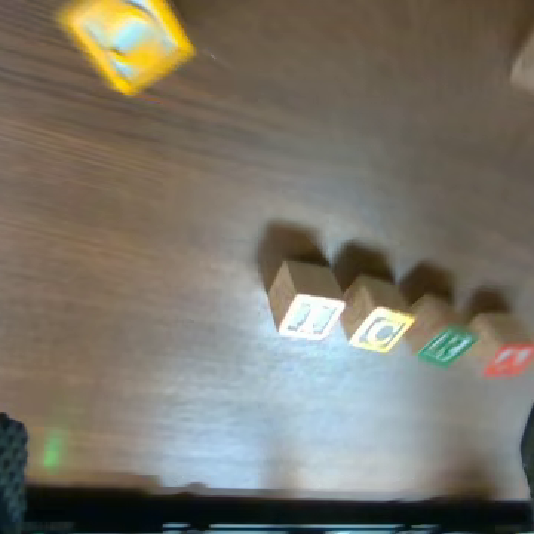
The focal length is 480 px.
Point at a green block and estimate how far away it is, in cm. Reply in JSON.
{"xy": [451, 343], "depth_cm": 29.5}
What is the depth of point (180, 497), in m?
0.416
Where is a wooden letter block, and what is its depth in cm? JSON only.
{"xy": [306, 289], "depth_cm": 25.4}
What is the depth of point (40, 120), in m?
0.200
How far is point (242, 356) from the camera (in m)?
0.315
